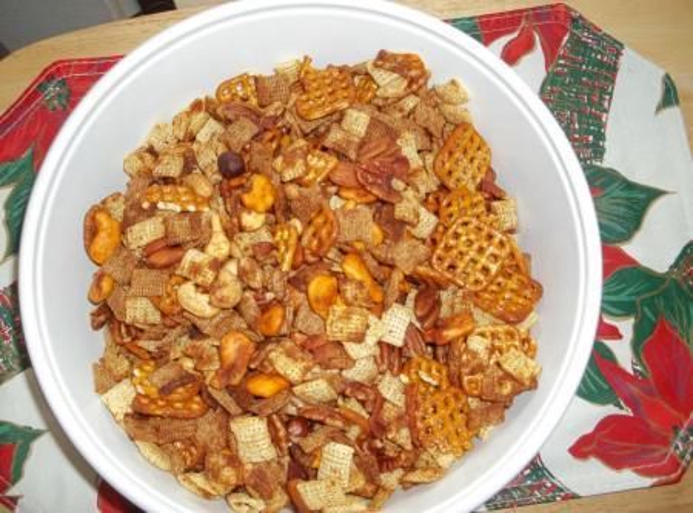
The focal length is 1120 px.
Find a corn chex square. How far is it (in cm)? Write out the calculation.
Pixel: (321, 493)
Endpoints: (296, 487), (345, 496)
Size in the image = sqrt((345 - 296)**2 + (496 - 487)**2) = 50 px
Actual size ~ 2.0 cm
Distance from the camera = focal length * actual size / size in the image = 1120 * 2.0 / 50 = 44.8 cm
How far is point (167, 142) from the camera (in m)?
0.49
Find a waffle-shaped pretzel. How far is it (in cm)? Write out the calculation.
Pixel: (470, 253)
Endpoints: (433, 265), (508, 242)
Size in the image = sqrt((508 - 433)**2 + (265 - 242)**2) = 78 px
Actual size ~ 3.2 cm
Distance from the camera = focal length * actual size / size in the image = 1120 * 3.2 / 78 = 45.9 cm
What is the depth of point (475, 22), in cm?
57.6
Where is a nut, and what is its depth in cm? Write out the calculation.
Pixel: (100, 234)
Endpoints: (99, 207), (102, 262)
Size in the image = sqrt((102 - 99)**2 + (262 - 207)**2) = 55 px
Actual size ~ 2.3 cm
Distance from the camera = focal length * actual size / size in the image = 1120 * 2.3 / 55 = 46.8 cm
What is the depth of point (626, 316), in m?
0.56
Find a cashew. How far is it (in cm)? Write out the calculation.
Pixel: (217, 239)
Endpoints: (213, 211), (220, 259)
Size in the image = sqrt((220 - 213)**2 + (259 - 211)**2) = 49 px
Actual size ~ 2.0 cm
Distance from the camera = focal length * actual size / size in the image = 1120 * 2.0 / 49 = 45.7 cm
